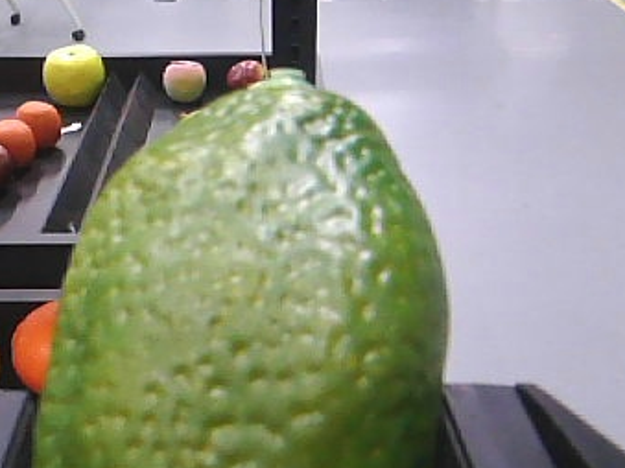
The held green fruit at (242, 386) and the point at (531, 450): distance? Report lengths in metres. 0.031 m.
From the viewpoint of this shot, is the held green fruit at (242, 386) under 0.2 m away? Yes.
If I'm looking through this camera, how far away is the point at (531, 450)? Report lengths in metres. 0.100 m.
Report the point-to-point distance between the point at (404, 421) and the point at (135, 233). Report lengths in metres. 0.039 m.
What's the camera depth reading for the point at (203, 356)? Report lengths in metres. 0.099 m.
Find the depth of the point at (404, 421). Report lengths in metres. 0.102 m.
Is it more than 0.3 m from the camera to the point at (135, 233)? No.
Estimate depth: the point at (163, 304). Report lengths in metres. 0.103 m.
